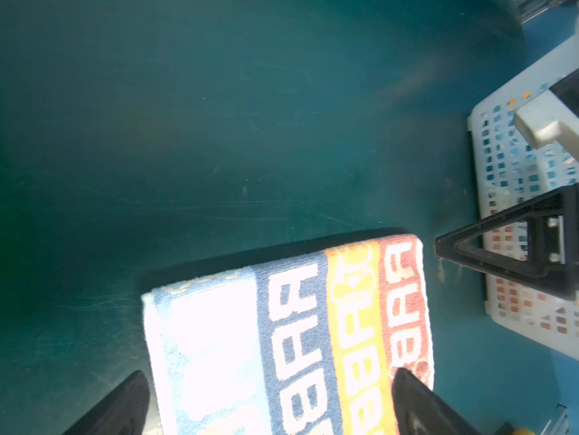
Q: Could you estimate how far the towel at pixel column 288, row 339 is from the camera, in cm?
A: 17.6 centimetres
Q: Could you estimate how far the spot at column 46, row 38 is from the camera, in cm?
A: 12.1 centimetres
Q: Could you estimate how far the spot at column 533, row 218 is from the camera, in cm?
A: 19.9 centimetres
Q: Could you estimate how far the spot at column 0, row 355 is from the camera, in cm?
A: 10.1 centimetres
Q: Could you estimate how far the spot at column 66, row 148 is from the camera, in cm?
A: 12.1 centimetres
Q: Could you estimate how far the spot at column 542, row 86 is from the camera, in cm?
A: 27.5 centimetres
